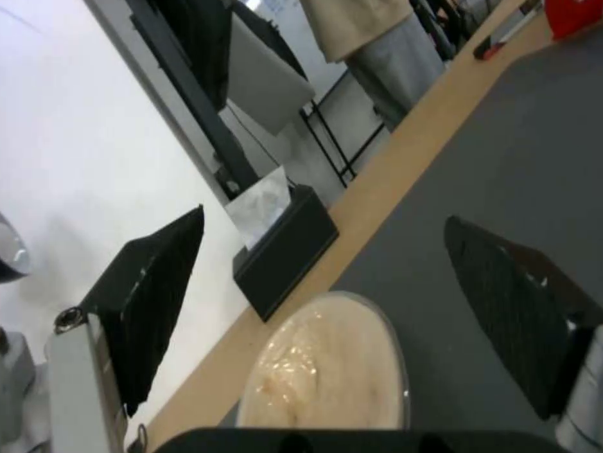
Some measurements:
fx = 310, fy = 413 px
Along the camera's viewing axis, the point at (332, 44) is 123 centimetres out.
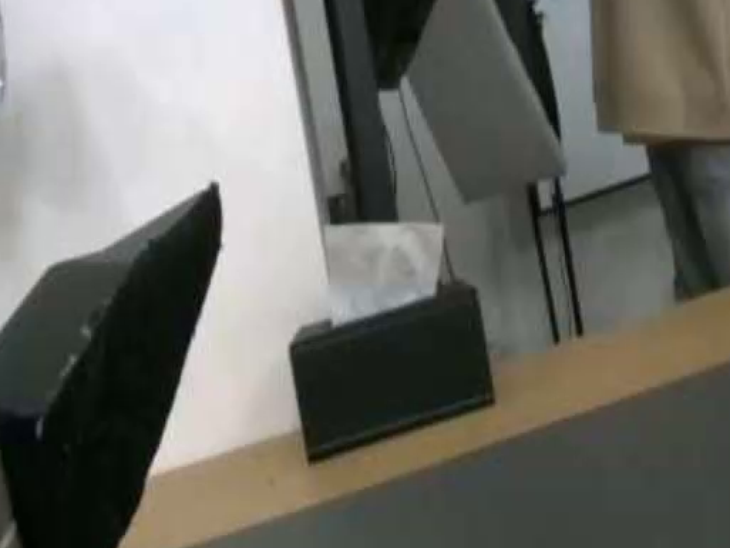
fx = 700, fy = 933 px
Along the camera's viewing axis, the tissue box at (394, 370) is 71 centimetres out.
